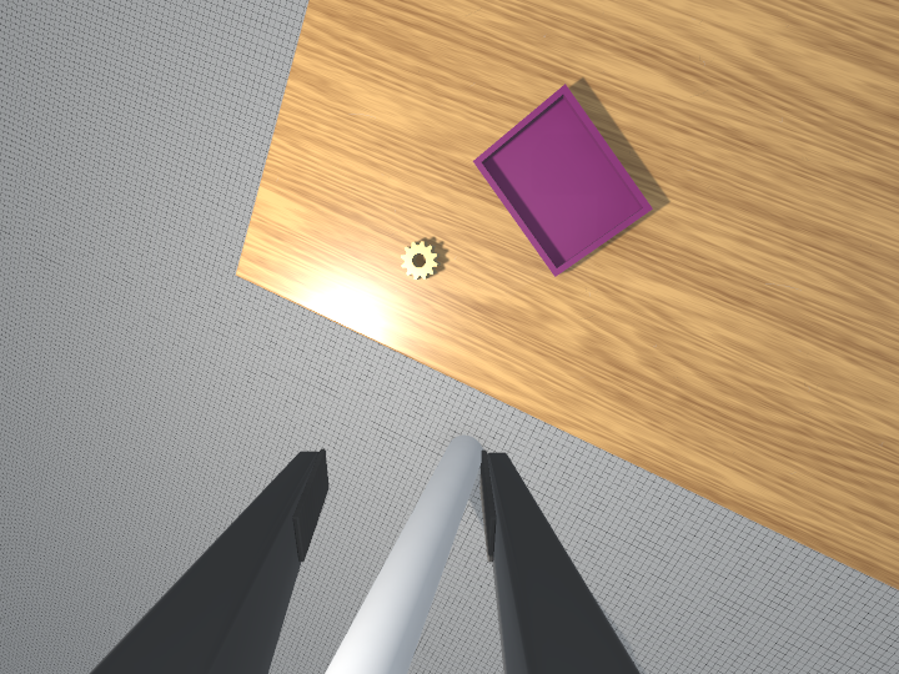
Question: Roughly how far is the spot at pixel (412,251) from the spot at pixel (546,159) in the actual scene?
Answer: 5 in.

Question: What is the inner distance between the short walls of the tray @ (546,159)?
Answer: 4 in.

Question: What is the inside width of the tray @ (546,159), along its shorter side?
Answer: 3 in.

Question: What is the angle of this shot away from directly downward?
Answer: 17 deg.

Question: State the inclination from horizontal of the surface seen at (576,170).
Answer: 0 deg.

